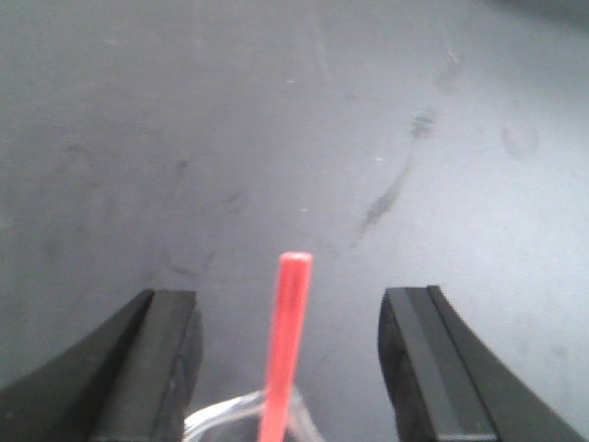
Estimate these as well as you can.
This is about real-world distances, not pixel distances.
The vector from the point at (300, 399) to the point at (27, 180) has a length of 6.3 inches.
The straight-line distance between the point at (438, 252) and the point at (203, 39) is 6.3 inches.
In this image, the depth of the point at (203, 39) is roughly 10.1 inches.
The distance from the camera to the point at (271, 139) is 9.5 inches.
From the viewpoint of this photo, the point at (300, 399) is 8.3 inches away.
